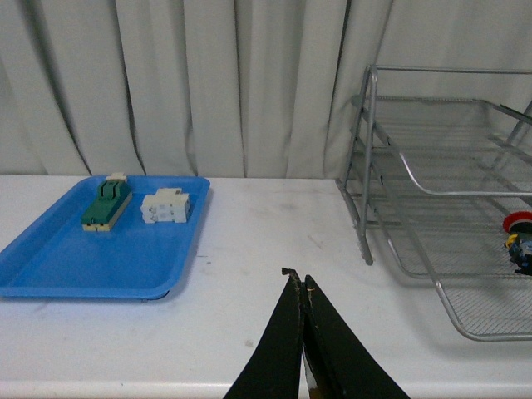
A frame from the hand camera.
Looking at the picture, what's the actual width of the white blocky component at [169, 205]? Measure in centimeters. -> approx. 8.3 centimeters
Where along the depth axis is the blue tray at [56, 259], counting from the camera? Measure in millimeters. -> approx. 509 millimeters
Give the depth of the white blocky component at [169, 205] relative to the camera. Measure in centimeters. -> approx. 58.6 centimeters
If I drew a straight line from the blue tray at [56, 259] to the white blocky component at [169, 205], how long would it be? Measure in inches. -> approx. 7.5 inches
